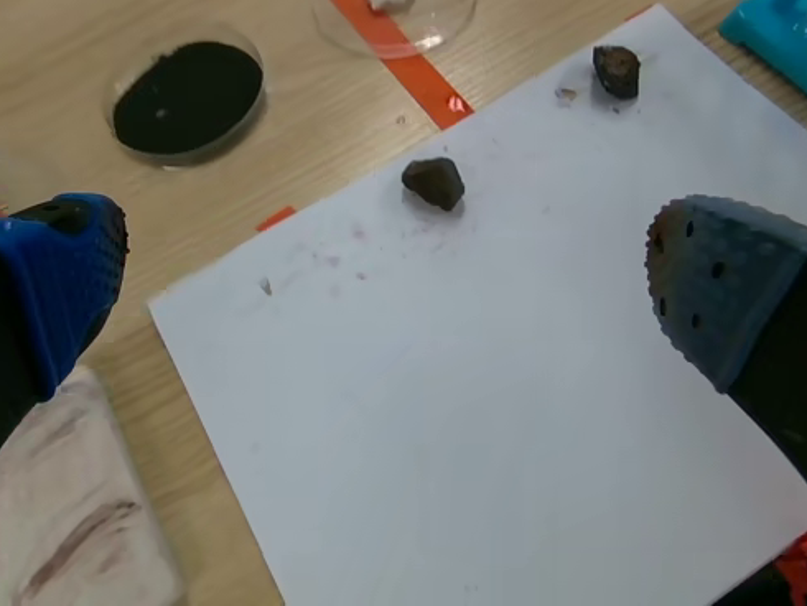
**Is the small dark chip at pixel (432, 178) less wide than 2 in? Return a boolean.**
true

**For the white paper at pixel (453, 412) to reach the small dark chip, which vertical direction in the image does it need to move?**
up

